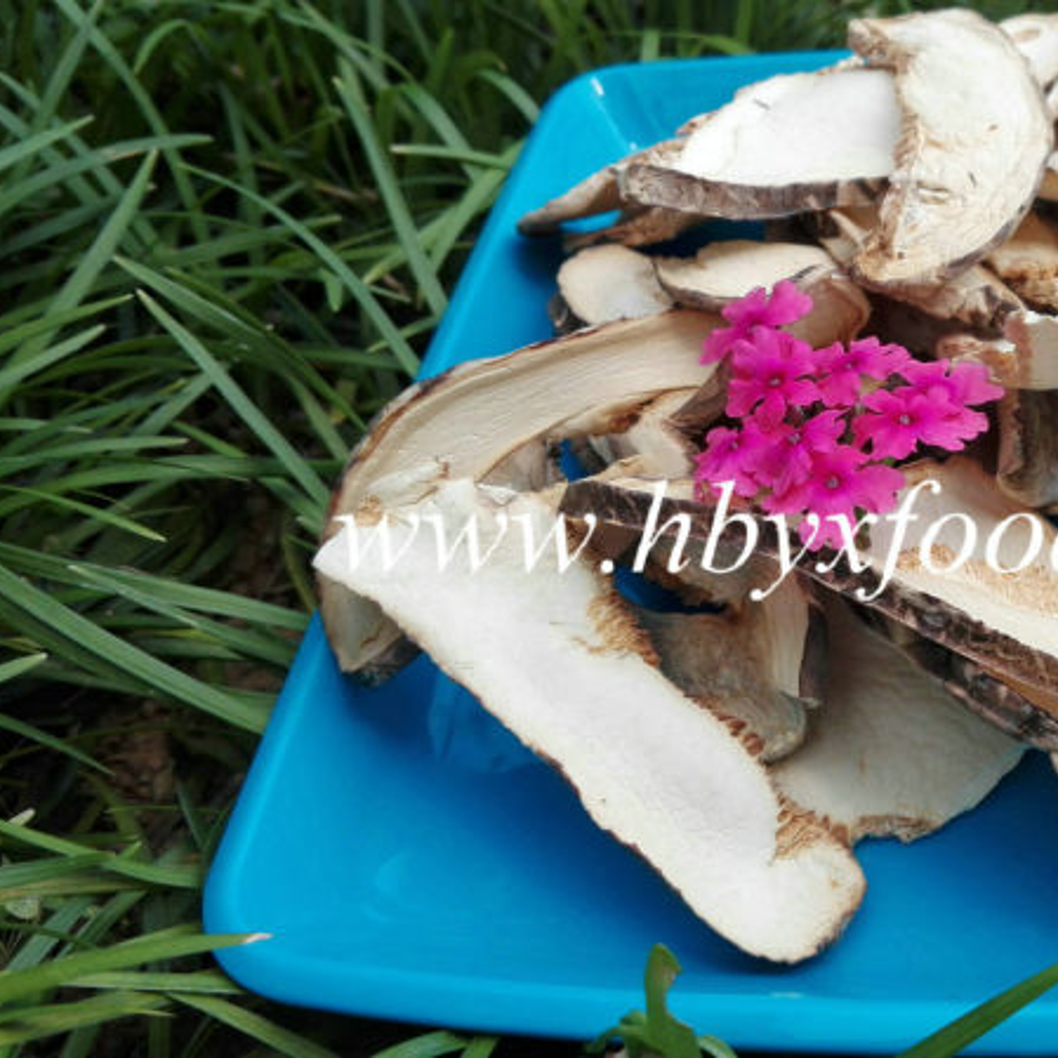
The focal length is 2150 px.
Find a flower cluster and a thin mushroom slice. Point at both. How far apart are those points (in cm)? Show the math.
Flower cluster: pixel (828, 415), depth ≈ 31.9 cm
Thin mushroom slice: pixel (993, 609), depth ≈ 32.1 cm
Difference in the image plane ≈ 3.8 cm
Depth difference = 32.1 − 31.9 = 0.2 cm
Total distance = √(difference in the image plane² + depth difference²) = √(3.8² + 0.2²) = 3.8 cm
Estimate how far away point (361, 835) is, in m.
0.332
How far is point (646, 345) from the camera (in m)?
0.370
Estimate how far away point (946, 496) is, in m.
0.351
